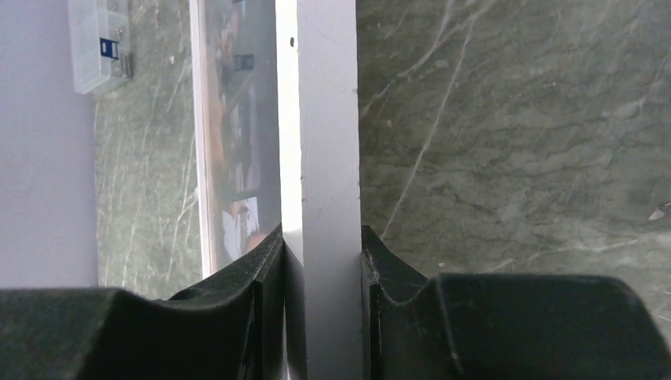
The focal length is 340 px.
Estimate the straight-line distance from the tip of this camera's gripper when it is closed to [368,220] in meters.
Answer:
0.128

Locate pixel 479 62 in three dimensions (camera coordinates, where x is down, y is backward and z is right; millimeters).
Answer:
(-79, -215, 87)

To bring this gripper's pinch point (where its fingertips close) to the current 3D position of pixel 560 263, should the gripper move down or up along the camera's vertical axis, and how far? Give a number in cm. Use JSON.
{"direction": "down", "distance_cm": 2.4}

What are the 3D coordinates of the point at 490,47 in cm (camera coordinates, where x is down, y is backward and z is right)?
(-8.7, -21.0, 9.2)

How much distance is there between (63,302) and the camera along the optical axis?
33 millimetres

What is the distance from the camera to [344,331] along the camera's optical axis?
0.109 metres

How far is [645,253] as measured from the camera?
0.560 feet

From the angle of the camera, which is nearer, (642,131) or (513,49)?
(642,131)

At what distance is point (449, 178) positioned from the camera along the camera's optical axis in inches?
9.10

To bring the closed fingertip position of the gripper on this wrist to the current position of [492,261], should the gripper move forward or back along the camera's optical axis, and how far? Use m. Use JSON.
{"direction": "forward", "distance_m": 0.068}

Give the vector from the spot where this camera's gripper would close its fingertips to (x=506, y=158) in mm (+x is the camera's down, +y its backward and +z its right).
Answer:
(-37, -59, 106)

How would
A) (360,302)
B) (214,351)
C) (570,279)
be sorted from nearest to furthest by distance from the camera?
1. (570,279)
2. (214,351)
3. (360,302)

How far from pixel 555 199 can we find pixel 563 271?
4.2 centimetres

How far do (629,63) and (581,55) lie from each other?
0.021 metres

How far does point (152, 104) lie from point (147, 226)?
187 millimetres

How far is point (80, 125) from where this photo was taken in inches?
26.00

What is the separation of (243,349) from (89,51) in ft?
2.073

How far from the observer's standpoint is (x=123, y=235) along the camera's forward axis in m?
0.599

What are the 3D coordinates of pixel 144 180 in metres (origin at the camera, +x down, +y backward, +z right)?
(-0.013, -0.533, -0.308)

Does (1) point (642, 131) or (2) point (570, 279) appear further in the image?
(1) point (642, 131)

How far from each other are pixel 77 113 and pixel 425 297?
81.9 cm

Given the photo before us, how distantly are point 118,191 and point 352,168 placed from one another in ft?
2.085

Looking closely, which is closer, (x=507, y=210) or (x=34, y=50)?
(x=507, y=210)

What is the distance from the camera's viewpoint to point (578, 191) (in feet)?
0.612

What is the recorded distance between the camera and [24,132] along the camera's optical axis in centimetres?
60.3

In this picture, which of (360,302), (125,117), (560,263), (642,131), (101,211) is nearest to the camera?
(360,302)

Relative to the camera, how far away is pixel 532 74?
197mm
